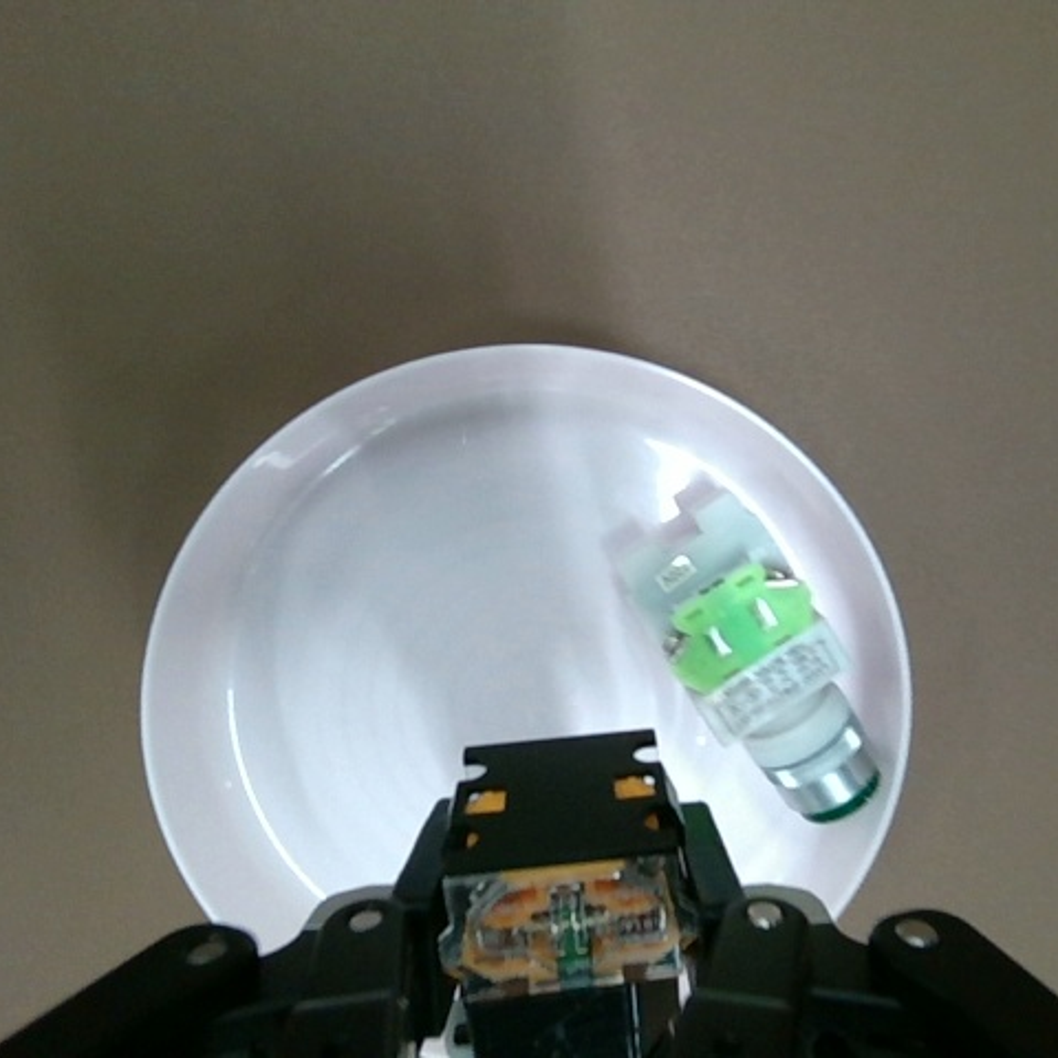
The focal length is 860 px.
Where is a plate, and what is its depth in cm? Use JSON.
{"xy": [389, 600], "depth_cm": 21.1}
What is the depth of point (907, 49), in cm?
20.1
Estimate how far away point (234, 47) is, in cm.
19.0
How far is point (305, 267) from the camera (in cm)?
19.9
